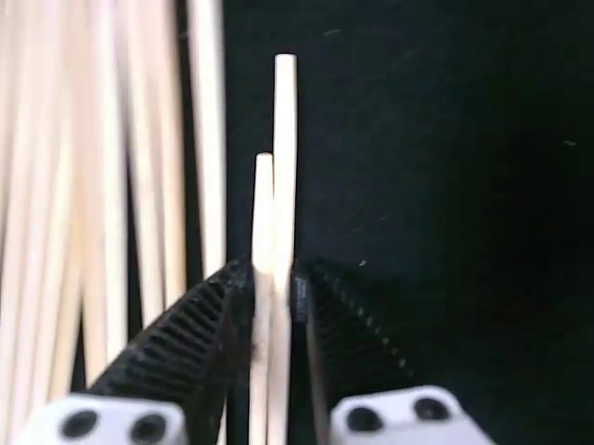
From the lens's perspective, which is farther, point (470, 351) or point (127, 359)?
point (470, 351)

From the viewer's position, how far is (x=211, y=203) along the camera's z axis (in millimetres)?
117

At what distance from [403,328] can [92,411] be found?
8.8 cm

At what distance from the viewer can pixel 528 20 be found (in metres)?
0.105

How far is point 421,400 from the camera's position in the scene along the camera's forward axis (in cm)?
7.9

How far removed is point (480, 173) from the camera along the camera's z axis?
0.117 meters

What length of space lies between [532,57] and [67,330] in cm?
15.2

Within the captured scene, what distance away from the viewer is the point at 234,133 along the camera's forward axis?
11.1 centimetres

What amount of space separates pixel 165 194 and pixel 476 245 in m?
0.090

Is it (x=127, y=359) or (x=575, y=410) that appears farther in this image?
(x=575, y=410)

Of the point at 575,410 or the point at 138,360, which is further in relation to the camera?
the point at 575,410

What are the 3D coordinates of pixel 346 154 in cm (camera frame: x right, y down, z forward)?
(1.1, -1.9, 11.4)

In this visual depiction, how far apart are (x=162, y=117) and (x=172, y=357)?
6.0 centimetres

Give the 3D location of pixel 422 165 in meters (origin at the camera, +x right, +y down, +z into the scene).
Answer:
(0.032, -0.016, 0.115)

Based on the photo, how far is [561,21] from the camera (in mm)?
105

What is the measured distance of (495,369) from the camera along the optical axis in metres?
0.136

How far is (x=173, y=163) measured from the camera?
0.371 ft

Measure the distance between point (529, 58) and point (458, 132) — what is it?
0.024 m

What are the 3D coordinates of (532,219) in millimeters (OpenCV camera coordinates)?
(65, -1, 121)

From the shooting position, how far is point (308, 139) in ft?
0.368
